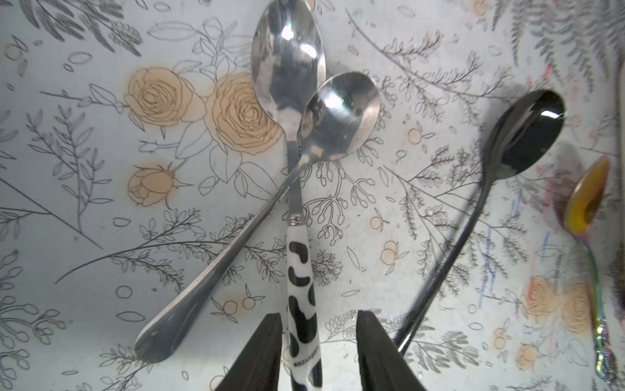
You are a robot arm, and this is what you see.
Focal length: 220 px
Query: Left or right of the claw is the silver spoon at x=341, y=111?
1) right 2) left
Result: 1
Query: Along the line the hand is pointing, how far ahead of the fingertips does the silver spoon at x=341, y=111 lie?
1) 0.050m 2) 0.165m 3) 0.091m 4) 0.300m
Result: 1
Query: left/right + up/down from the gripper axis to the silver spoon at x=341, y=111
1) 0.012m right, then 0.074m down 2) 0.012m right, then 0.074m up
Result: 2
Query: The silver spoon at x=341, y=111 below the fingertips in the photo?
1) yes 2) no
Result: 2
